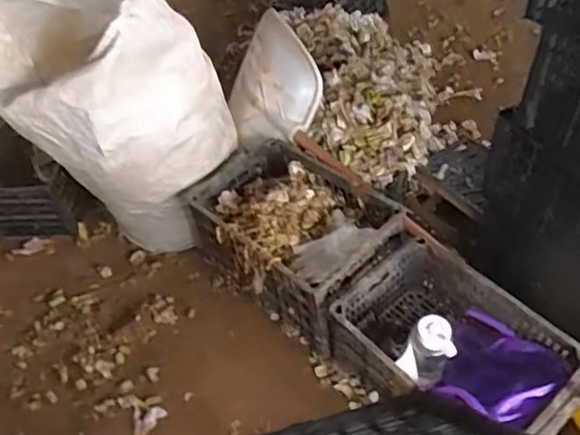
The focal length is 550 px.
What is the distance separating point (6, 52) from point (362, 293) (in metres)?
0.98

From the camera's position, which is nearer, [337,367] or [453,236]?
[337,367]

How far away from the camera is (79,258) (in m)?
1.69

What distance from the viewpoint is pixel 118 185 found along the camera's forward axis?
139.9cm

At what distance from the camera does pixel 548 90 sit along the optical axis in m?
1.00

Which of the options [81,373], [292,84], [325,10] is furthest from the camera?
[325,10]

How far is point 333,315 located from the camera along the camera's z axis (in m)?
1.16

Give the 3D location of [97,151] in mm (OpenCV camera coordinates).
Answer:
(-447, -153, 1284)

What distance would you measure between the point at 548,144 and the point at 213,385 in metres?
0.91

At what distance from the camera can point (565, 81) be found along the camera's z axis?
96.7 centimetres

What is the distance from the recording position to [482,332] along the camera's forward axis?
1218 mm

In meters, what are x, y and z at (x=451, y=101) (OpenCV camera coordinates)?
(0.578, -0.412, 1.979)

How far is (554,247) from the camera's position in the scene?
116.3 centimetres

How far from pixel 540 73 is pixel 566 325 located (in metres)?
0.53

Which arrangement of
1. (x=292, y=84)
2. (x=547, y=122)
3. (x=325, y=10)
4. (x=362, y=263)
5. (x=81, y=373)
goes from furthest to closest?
(x=325, y=10) > (x=292, y=84) > (x=81, y=373) > (x=362, y=263) > (x=547, y=122)

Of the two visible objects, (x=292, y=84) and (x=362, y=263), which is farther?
(x=292, y=84)

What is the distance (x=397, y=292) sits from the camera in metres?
1.37

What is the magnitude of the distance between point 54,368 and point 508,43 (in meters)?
1.89

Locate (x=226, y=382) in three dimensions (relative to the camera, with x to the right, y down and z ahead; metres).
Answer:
(-0.153, 0.400, 1.322)

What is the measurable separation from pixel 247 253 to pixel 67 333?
23.67 inches

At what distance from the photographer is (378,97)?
4.676 ft

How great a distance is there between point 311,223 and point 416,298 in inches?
12.90

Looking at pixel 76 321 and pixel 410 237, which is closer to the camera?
pixel 410 237
